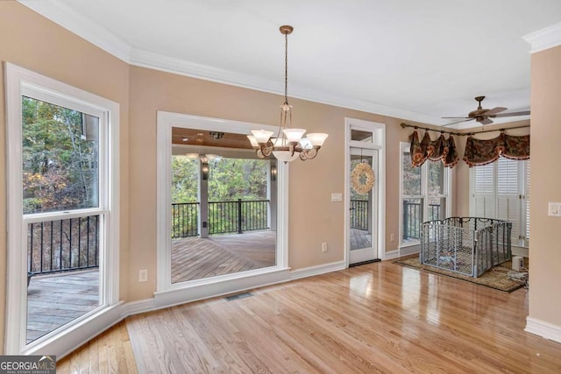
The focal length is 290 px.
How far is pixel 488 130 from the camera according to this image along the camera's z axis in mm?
5965

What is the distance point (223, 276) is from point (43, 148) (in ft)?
7.73

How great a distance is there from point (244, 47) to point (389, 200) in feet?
12.3

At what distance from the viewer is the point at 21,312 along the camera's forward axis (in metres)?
1.96

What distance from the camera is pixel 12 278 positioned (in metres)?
1.89

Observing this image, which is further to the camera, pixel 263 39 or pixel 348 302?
pixel 348 302

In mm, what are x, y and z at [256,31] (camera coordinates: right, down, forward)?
(-218, -1412, 2605)

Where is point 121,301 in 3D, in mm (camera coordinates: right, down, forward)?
(-1613, 1164, 2918)

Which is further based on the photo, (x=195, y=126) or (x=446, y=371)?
(x=195, y=126)

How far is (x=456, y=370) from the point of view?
214cm

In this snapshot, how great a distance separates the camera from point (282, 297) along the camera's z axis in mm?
3547

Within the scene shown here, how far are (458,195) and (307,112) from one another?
439 cm

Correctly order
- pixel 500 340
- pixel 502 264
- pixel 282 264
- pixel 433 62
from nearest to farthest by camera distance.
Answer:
pixel 500 340 < pixel 433 62 < pixel 282 264 < pixel 502 264

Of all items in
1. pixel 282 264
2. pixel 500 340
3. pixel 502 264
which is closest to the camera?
pixel 500 340

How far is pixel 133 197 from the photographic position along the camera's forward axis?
303 centimetres

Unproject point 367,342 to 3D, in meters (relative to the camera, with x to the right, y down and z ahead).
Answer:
(0.77, 1.37, 2.54)

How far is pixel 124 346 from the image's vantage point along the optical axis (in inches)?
96.7

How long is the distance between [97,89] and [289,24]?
1.82m

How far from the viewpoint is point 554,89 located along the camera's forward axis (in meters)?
2.57

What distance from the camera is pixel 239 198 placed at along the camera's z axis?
4934 mm

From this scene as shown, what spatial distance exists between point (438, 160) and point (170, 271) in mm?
5657

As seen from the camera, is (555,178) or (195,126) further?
(195,126)

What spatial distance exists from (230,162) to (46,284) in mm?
2693
